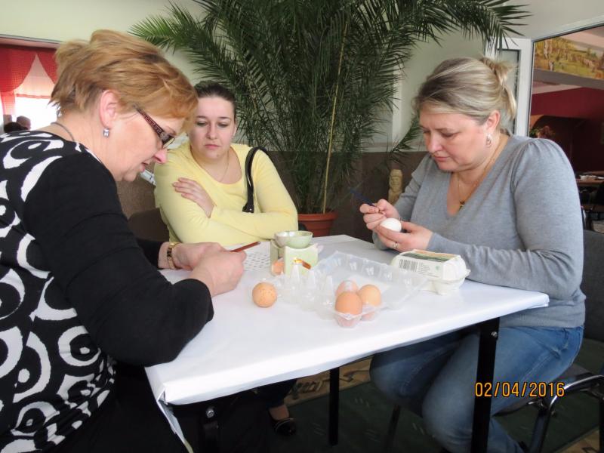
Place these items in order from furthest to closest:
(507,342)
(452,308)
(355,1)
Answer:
1. (355,1)
2. (507,342)
3. (452,308)

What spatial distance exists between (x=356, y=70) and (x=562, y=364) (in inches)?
113

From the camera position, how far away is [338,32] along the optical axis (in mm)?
3320

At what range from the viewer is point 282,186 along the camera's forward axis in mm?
2098

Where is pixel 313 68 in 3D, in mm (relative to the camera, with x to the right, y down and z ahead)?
(91, -1231, 3369)

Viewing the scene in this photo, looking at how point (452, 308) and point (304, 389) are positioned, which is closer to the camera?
point (452, 308)

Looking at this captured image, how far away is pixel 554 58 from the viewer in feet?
16.2

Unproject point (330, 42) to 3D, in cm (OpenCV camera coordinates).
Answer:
(22, -140, 329)

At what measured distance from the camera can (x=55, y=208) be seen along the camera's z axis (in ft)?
2.16

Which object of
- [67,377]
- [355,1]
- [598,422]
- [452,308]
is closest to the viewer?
[67,377]

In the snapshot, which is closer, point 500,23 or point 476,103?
point 476,103

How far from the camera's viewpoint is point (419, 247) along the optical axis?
3.96ft

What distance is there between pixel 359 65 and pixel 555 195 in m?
2.70

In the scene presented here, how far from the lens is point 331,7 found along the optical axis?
328cm

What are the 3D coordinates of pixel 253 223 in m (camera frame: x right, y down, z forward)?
(-0.21, -0.01, 1.84)

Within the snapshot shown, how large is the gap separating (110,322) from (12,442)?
0.30 metres

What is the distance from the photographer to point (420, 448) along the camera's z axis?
1.63 metres

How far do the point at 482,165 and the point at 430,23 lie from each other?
8.25 ft

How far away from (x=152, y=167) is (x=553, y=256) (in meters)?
3.18

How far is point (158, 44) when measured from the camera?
3727 mm

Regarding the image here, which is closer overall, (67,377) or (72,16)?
(67,377)

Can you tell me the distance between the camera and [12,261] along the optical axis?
0.69 metres

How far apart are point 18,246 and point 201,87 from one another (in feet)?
4.60
